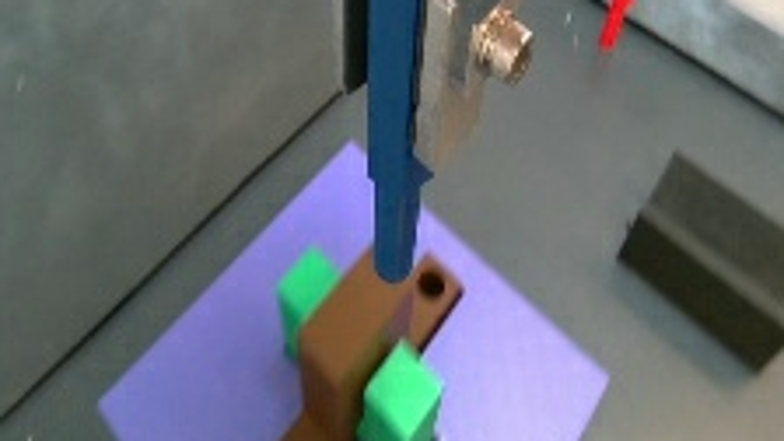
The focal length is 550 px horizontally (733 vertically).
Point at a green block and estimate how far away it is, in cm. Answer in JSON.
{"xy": [404, 393], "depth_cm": 28.6}
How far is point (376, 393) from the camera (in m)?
0.285
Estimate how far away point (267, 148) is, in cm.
49.6
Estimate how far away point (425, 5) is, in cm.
12.8
